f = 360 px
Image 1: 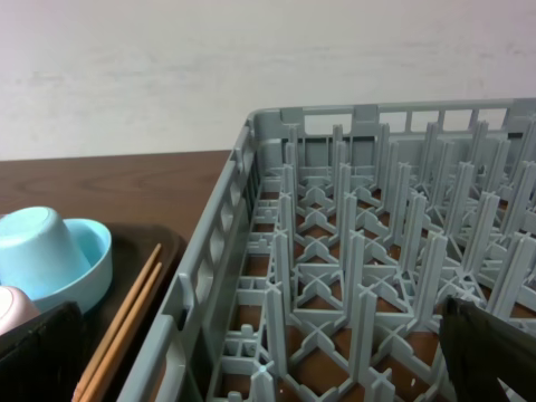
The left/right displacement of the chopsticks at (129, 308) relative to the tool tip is 11.1 centimeters to the left.
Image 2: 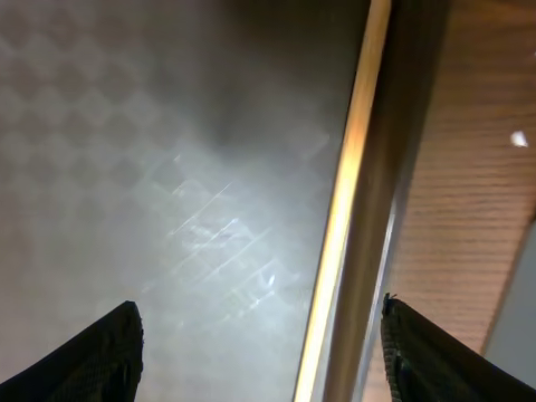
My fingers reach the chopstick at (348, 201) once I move 3.8 centimeters to the right, 1.0 centimeters up and 6.1 centimeters forward.
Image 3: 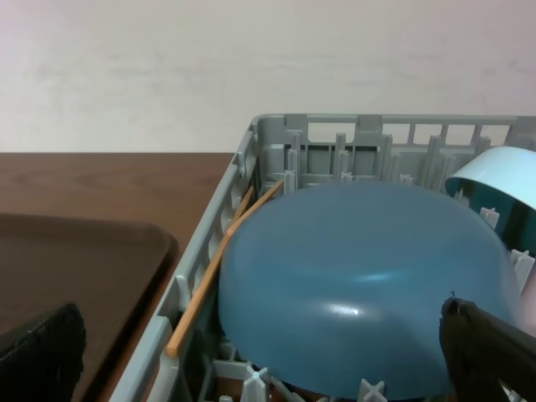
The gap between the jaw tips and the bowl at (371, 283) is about 11.1 centimeters.
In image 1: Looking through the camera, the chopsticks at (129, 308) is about 31.7 centimeters away.
